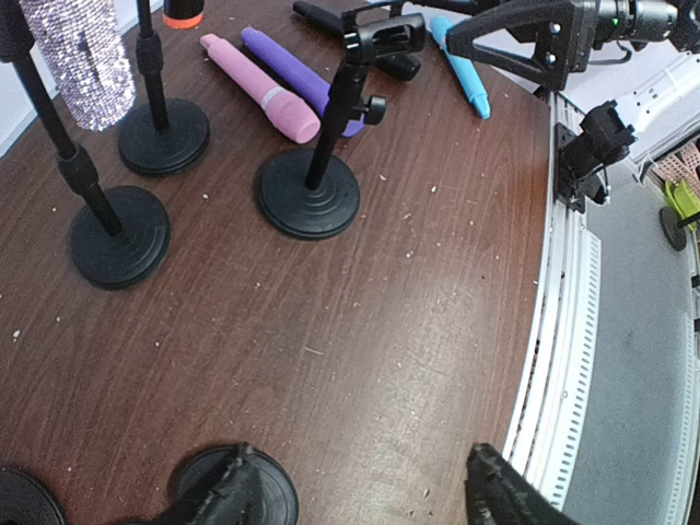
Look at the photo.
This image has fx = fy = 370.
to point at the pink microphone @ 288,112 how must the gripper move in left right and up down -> Lining up the fingers on the pink microphone @ 288,112 means moving them 84 mm left and 94 mm up.
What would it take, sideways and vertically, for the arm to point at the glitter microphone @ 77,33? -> Before approaching the glitter microphone @ 77,33, the arm must first move 114 mm left and 135 mm up.
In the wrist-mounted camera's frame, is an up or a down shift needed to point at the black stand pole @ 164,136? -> To point straight at the black stand pole @ 164,136, the robot's hand shifts in its camera picture up.
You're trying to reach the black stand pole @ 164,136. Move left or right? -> To bring the tool in line with the black stand pole @ 164,136, nudge it left.
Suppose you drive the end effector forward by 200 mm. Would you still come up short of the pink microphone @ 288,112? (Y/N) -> Y
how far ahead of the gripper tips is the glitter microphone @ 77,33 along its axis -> Looking down the gripper's axis, the fingertips are behind the glitter microphone @ 77,33 by 62 mm.
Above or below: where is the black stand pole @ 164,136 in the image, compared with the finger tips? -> In the image, the black stand pole @ 164,136 is above the finger tips.
